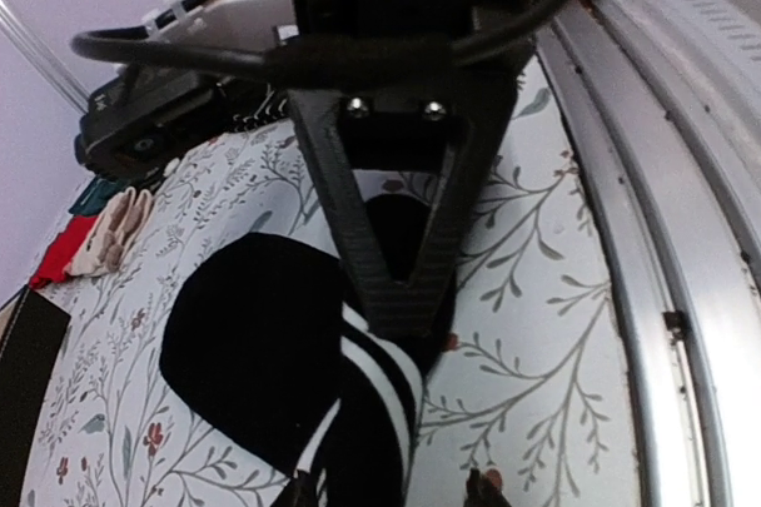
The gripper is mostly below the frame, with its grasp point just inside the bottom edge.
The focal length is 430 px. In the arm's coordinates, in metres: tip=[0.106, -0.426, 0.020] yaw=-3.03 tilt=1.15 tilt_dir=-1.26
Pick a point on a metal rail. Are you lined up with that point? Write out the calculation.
Metal rail: at (692, 299)
Spot straight below the gripper: (399, 498)
Offset right in the image ~ 0.088 m
Offset up in the image ~ 0.039 m
Image right, in the arm's axes = (cos(yaw), sin(yaw)) = (cos(-3.03), sin(-3.03)) = (-0.994, -0.111)
Image up, in the arm's axes = (-sin(yaw), cos(yaw)) = (0.111, -0.994)
Move = offset right * image right + offset up * image up = 0.088 * (-0.994, -0.111) + 0.039 * (0.111, -0.994) = (-0.083, -0.049) m
Target = tip + move = (0.106, -0.426) + (-0.083, -0.049) = (0.023, -0.475) m
Distance to move = sqrt((-0.083)**2 + (-0.049)**2) = 0.096 m
Lined up (within 0.02 m)? 0.096 >= 0.02, so no
